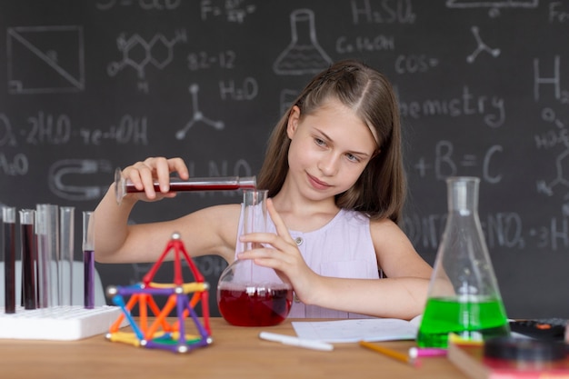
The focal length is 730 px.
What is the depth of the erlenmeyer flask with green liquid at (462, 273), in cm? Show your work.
Opposite edges: (449, 177), (482, 339)
Actual size ≈ 19.1 cm
Size in the image = √((482 − 449)² + (339 − 177)²) = 165 px
Depth = focal length × actual size / size in the image = 730 × 19.1 / 165 = 84.5 cm
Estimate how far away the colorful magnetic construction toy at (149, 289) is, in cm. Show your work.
Opposite edges: (174, 233), (174, 351)
Actual size ≈ 14.2 cm
Size in the image = 351 − 233 = 118 px
Depth = focal length × actual size / size in the image = 730 × 14.2 / 118 = 87.8 cm
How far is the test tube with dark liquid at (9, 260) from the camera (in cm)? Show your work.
Opposite edges: (9, 206), (9, 314)
Actual size ≈ 14.9 cm
Size in the image = 314 − 206 = 108 px
Depth = focal length × actual size / size in the image = 730 × 14.9 / 108 = 100.7 cm
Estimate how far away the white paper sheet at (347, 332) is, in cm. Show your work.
Opposite edges: (295, 333), (417, 328)
Actual size ≈ 16.8 cm
Size in the image = √((417 − 295)² + (333 − 328)²) = 122 px
Depth = focal length × actual size / size in the image = 730 × 16.8 / 122 = 100.5 cm
